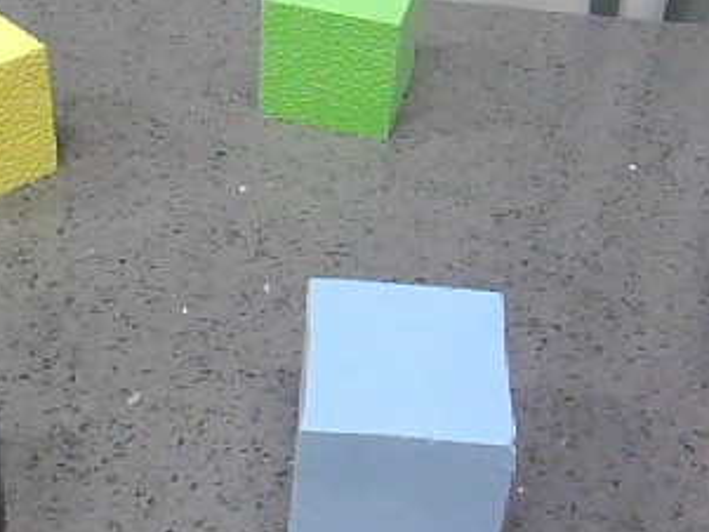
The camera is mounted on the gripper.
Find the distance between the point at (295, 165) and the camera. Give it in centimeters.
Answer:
It's roughly 49.6 cm from the lens.
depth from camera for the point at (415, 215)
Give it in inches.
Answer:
Somewhere near 18.8 in.
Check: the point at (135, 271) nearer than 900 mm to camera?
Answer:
Yes
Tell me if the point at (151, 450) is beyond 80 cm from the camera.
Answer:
No
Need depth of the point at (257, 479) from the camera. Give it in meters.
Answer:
Around 0.372 m.
